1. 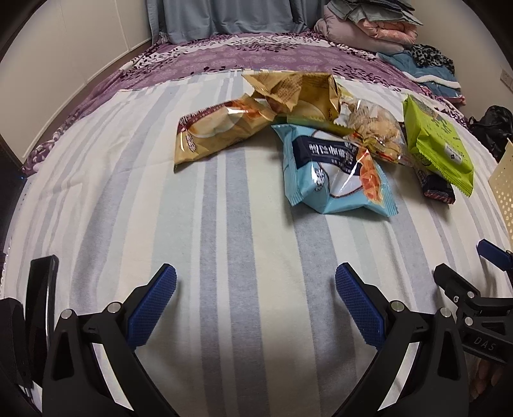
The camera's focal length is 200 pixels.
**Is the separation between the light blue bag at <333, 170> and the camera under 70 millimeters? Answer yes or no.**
no

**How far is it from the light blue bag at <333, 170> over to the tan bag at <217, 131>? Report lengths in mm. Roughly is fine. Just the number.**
106

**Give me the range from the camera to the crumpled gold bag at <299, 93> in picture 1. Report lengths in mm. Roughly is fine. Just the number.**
144

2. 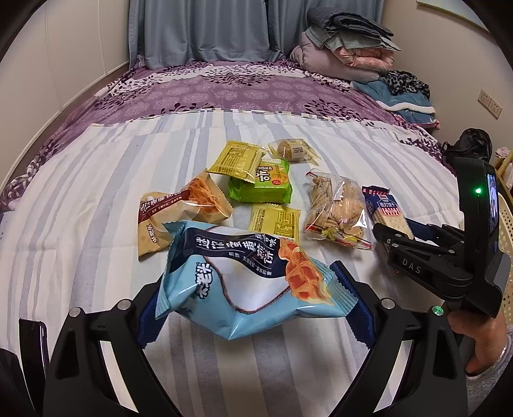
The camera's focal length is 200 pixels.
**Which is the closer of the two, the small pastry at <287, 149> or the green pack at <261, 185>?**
green pack

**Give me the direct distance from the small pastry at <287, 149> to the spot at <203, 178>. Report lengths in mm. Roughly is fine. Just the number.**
128

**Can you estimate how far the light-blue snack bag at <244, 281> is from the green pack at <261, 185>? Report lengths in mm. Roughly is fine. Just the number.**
137

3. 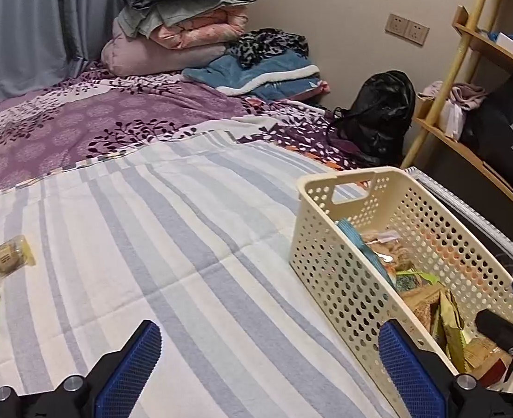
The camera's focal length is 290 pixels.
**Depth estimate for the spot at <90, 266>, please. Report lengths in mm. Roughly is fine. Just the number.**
283

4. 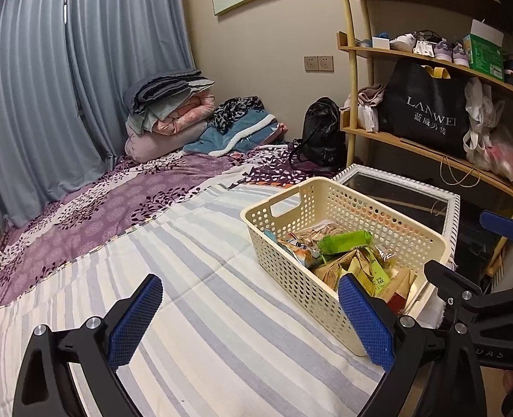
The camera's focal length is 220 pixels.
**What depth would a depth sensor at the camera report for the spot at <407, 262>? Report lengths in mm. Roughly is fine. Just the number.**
290

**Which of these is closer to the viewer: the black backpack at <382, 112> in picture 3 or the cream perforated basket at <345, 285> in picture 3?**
cream perforated basket

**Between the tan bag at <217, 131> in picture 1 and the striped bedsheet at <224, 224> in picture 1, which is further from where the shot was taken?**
tan bag

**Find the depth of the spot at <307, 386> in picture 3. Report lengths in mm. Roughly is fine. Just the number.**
214

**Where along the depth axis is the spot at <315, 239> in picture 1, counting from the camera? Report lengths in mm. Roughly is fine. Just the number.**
136

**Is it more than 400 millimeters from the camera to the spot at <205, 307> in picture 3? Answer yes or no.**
no

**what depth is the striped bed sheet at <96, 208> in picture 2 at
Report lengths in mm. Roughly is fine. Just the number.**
203

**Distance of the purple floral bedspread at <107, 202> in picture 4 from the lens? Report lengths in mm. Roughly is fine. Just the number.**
892

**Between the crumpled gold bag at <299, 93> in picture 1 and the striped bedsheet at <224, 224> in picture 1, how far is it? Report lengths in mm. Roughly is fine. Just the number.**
125

